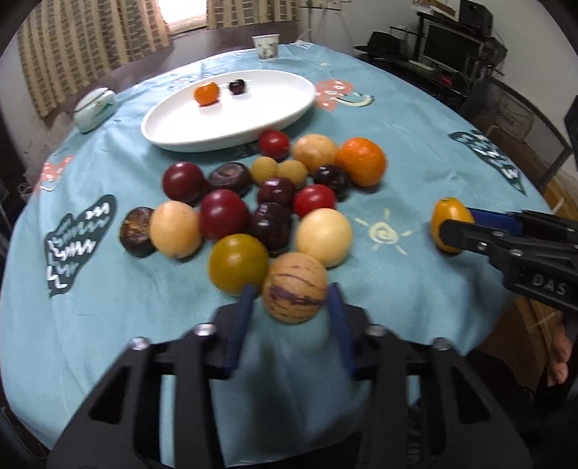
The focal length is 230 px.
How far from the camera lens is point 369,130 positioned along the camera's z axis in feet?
0.852

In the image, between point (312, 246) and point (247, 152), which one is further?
point (247, 152)

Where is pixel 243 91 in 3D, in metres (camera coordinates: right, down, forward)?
(-0.078, -0.247, 0.328)

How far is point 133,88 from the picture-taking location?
0.506 meters

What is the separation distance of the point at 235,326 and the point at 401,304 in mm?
111

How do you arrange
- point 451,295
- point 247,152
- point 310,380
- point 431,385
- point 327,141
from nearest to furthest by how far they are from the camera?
point 431,385, point 310,380, point 451,295, point 327,141, point 247,152

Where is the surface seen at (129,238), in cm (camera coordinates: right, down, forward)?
(-13.3, 0.4, 15.4)

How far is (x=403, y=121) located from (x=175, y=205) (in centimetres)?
31.9

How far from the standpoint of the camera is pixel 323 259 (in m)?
0.140

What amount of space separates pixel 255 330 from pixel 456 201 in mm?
170

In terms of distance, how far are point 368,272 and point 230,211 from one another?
0.345 ft

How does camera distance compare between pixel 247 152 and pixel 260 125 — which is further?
pixel 247 152

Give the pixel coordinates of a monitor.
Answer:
(449, 45)

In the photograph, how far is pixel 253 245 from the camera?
0.137 m

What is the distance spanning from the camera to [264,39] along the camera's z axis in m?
0.430

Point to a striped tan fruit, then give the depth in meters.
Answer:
[294, 286], 0.114 meters

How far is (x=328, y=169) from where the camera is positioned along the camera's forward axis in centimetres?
18.0

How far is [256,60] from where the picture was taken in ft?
1.613

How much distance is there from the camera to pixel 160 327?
5.17 inches

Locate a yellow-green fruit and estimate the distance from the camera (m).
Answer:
[238, 263], 0.129 m
